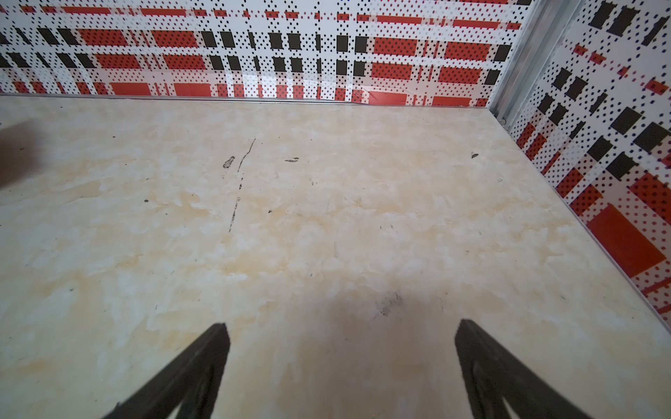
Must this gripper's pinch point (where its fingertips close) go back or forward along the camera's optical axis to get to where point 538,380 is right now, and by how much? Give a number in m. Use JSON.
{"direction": "back", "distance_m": 0.022}

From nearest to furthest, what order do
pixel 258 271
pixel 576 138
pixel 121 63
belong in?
1. pixel 258 271
2. pixel 576 138
3. pixel 121 63

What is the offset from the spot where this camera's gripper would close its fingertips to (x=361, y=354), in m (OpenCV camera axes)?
(0.015, 0.044, 0.063)

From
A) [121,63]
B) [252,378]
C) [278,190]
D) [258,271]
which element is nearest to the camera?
[252,378]

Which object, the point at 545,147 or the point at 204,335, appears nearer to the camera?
the point at 204,335

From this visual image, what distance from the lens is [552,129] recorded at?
342 millimetres

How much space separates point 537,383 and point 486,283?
0.443ft

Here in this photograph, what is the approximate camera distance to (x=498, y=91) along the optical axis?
1.324ft

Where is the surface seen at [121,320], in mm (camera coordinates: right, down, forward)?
(-157, 78, 168)

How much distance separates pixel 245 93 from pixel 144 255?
33.0 centimetres

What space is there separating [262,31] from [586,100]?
1.517ft

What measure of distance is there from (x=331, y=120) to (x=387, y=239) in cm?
20.8

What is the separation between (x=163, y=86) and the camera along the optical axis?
0.43m

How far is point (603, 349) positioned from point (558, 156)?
0.26 metres

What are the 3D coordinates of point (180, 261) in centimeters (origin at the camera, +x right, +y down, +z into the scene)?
(-13.5, 4.5, 19.9)

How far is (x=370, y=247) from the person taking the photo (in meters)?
0.21

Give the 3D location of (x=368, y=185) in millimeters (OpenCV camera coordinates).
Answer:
(32, -20, 263)

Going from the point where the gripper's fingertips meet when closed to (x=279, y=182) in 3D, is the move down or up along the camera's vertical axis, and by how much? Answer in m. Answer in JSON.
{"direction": "up", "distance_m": 0.073}

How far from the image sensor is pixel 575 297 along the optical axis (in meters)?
0.19

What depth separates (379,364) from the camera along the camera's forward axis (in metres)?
0.15

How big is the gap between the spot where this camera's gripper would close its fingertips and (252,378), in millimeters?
92

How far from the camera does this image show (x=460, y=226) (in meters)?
0.23

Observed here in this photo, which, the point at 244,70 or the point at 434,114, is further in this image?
the point at 244,70

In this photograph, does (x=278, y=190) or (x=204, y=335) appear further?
(x=278, y=190)

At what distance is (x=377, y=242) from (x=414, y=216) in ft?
0.16

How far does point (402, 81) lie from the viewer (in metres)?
0.41

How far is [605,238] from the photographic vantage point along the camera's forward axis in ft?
0.89
